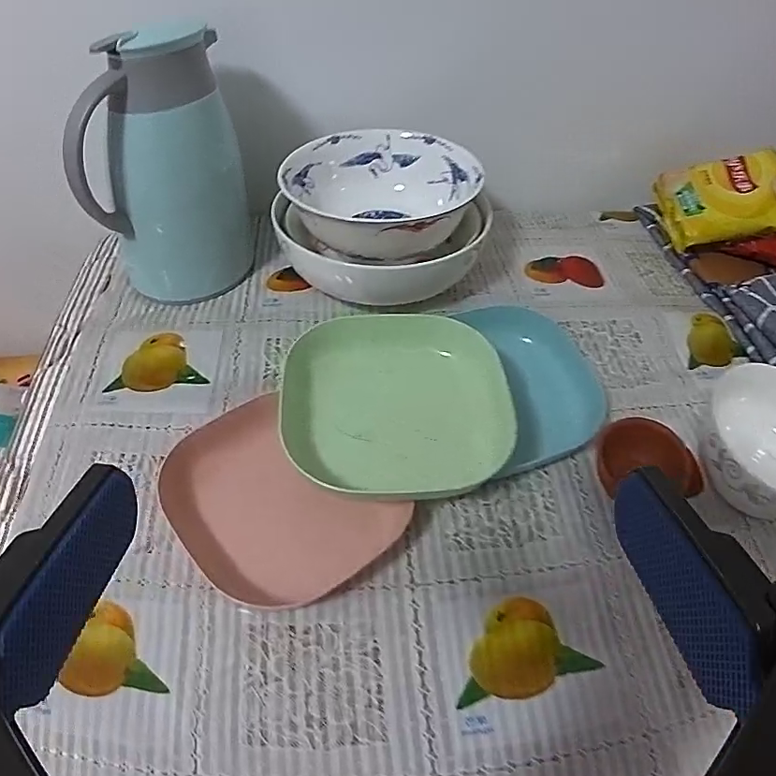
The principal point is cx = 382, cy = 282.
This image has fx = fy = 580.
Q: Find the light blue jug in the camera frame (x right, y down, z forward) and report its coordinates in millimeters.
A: (-165, -74, 462)
